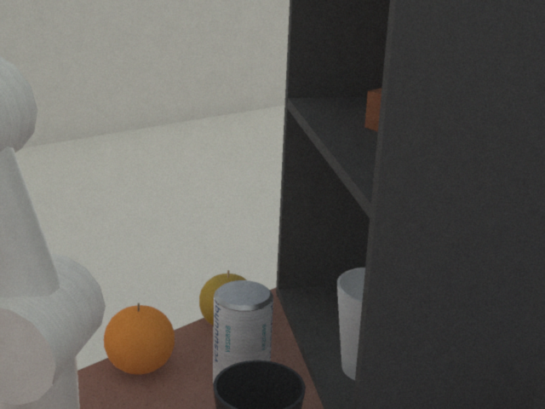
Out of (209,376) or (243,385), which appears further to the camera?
(209,376)

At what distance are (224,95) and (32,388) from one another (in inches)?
170.06

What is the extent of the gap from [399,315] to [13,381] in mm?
344

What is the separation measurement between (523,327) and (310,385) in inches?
10.90

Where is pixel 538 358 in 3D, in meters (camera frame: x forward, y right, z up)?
(0.821, 0.263, -0.152)

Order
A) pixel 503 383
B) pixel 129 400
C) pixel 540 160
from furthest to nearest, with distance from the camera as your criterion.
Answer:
pixel 129 400 → pixel 503 383 → pixel 540 160

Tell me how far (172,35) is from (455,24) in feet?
13.257

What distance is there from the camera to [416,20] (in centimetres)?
66.2

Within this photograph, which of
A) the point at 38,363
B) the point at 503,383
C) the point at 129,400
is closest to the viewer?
the point at 38,363

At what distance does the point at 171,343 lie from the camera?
96.7 cm

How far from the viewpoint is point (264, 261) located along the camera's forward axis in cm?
317.9

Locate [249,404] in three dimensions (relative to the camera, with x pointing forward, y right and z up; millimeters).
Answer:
(833, -24, -201)

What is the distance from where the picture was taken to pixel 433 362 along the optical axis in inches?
31.40

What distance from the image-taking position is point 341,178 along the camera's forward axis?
824mm

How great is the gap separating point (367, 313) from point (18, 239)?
315 mm

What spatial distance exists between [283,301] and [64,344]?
49.3 centimetres

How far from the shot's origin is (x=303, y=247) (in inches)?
44.89

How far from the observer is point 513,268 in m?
0.773

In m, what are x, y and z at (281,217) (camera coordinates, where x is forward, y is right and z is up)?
(1.118, 0.012, -0.018)

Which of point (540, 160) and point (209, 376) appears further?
point (209, 376)

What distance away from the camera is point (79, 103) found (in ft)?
14.359

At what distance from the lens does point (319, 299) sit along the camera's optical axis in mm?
1135
